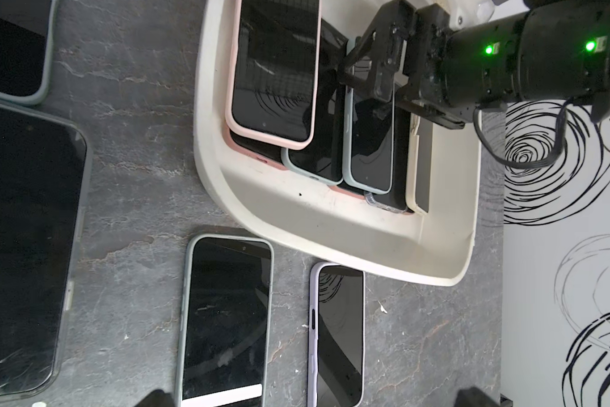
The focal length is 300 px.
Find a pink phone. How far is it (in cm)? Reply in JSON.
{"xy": [270, 109], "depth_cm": 24.8}
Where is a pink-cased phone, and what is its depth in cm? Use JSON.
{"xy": [252, 133], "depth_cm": 24.0}
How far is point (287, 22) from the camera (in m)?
0.261
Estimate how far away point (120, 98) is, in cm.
20.8
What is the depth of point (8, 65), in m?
0.167
